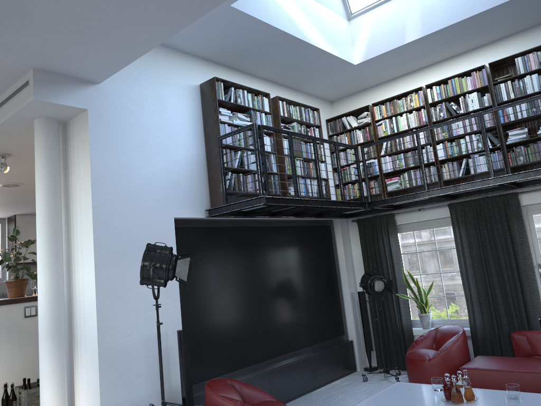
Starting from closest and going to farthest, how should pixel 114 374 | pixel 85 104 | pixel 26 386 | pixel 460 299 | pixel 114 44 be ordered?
pixel 114 44
pixel 114 374
pixel 85 104
pixel 26 386
pixel 460 299

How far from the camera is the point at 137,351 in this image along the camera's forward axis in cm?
464

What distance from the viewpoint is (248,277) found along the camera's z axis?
613 centimetres

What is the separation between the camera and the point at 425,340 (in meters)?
6.54

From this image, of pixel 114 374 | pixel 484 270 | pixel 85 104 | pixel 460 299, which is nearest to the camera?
pixel 114 374

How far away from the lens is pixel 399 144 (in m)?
7.17

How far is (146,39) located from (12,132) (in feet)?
7.19

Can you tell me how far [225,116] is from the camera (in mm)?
5808

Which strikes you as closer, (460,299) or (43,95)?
(43,95)

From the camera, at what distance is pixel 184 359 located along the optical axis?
15.6 feet

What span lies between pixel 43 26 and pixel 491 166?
4968 mm

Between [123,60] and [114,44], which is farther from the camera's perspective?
[123,60]

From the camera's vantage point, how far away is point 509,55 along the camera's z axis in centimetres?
645

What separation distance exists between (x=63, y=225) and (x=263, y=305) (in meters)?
2.73

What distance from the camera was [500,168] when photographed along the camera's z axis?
243 inches

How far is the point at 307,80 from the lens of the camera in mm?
7239

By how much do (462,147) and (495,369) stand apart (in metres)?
2.88

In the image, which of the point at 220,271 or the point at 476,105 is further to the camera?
the point at 476,105

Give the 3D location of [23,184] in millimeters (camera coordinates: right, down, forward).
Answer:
(-4069, 9, 7712)

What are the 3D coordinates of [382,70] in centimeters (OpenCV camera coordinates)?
(172, -174, 719)

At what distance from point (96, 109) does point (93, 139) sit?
0.34 metres

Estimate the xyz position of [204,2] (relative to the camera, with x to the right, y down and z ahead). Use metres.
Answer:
(-0.52, -1.41, 3.65)

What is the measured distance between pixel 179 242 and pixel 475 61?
488 centimetres
